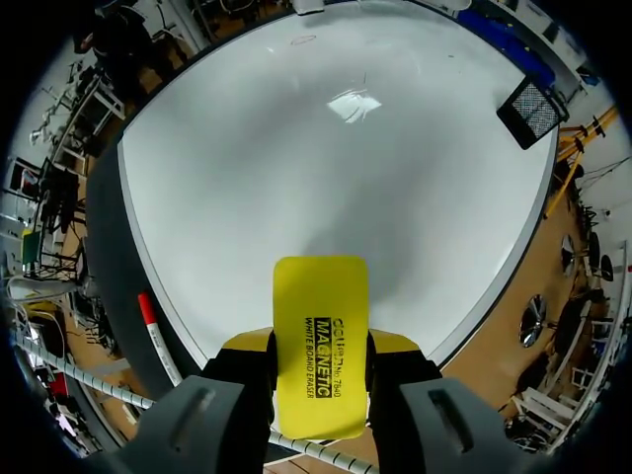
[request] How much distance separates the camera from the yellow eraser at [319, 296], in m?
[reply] roughly 0.096 meters
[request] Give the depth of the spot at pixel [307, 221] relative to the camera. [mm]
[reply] roughly 172 millimeters
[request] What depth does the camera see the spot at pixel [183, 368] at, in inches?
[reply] roughly 6.4 inches
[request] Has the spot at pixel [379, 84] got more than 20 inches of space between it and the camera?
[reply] nope
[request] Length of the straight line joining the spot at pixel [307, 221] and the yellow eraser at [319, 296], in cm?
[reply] roughly 8.8 centimeters
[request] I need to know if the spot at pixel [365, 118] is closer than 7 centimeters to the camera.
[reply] nope
